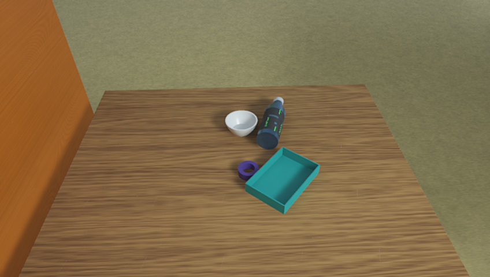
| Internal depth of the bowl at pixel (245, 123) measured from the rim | 0.033 meters |
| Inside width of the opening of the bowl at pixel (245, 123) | 0.082 meters |
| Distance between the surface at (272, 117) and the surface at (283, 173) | 0.163 meters |
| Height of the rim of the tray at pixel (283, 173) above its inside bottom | 0.026 meters |
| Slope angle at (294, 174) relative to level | 0° |
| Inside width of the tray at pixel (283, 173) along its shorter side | 0.103 meters |
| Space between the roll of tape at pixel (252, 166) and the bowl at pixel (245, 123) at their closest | 0.097 meters |
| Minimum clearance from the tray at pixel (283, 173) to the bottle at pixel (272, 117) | 0.017 meters |
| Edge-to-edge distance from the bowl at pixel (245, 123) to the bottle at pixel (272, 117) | 0.011 meters |
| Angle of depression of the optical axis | 42° |
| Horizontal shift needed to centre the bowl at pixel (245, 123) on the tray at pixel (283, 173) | 0.218 meters |
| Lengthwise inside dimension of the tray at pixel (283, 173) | 0.152 meters |
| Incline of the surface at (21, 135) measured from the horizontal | 90° |
